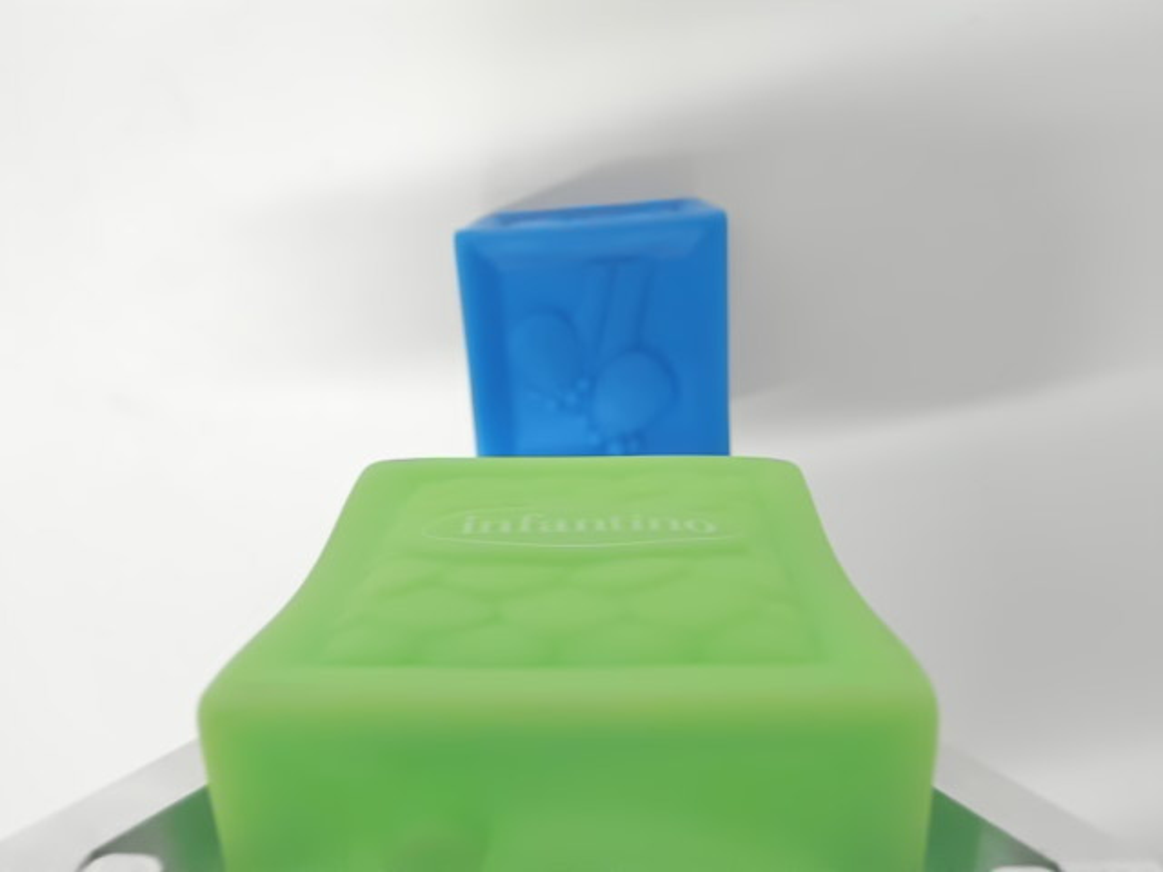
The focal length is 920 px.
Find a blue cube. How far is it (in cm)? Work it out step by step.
Location: (595, 304)
Edges: (466, 329), (726, 326)
Apparent size = sqrt((726 - 466)^2 + (329 - 326)^2) = 260 px
True size: about 5.3 cm
Distance from the camera = focal length * true size / apparent size = 920 * 5.3 / 260 = 18.8 cm
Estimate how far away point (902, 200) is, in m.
0.227
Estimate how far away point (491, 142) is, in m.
0.224
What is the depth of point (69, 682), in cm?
26.8
